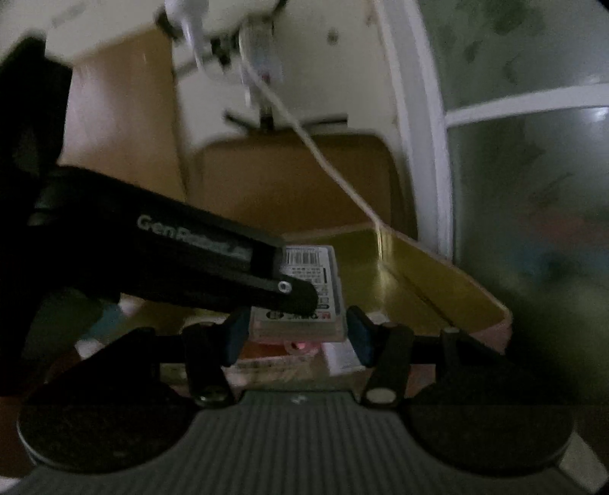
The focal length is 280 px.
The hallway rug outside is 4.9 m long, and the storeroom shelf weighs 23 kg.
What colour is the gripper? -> The gripper is black.
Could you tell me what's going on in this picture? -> A black robotic gripper holds a small labelled box between its fingers in front of an open container, with brown chair-like backs and a frosted glass panel behind.
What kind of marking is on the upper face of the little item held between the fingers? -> It has a barcode printed on a white label.
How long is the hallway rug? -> 4.9 m
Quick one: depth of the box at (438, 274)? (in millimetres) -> about 248 mm
